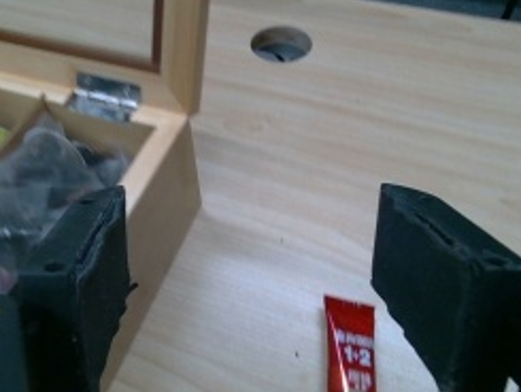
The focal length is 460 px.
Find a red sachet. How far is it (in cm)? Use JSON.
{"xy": [351, 316], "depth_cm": 22.8}
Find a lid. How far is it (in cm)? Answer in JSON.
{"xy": [47, 5], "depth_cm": 43.5}
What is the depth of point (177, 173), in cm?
23.3
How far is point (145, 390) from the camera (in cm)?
22.0
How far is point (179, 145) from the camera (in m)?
0.226
